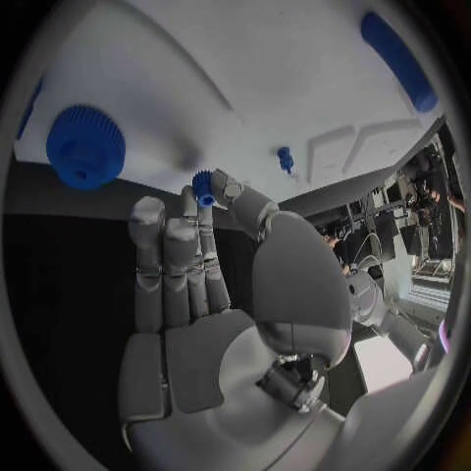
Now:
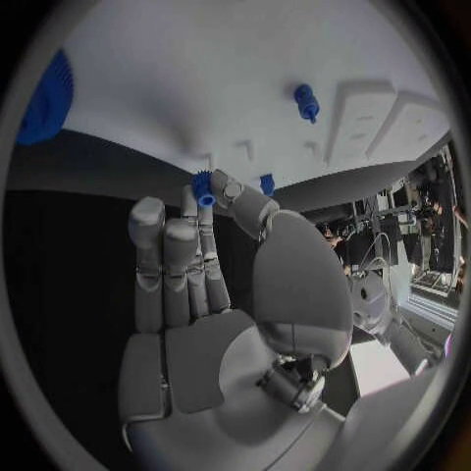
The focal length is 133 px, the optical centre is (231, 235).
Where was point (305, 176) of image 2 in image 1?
[293, 194]
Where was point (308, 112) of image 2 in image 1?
[286, 166]
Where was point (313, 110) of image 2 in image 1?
[289, 165]
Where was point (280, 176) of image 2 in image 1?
[272, 197]
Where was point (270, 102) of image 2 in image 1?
[260, 159]
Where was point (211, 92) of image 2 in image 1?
[221, 159]
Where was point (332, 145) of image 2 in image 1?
[310, 174]
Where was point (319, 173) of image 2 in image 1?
[305, 191]
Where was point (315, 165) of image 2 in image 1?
[300, 187]
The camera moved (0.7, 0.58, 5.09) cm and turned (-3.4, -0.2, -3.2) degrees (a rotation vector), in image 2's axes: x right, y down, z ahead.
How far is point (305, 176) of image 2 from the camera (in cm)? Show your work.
In image 1: (293, 194)
Lens distortion: too large to triangulate
Estimated depth ≈ 19.7 cm
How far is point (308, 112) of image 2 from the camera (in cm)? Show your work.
In image 1: (286, 166)
Lens distortion: too large to triangulate
Estimated depth ≈ 6.2 cm
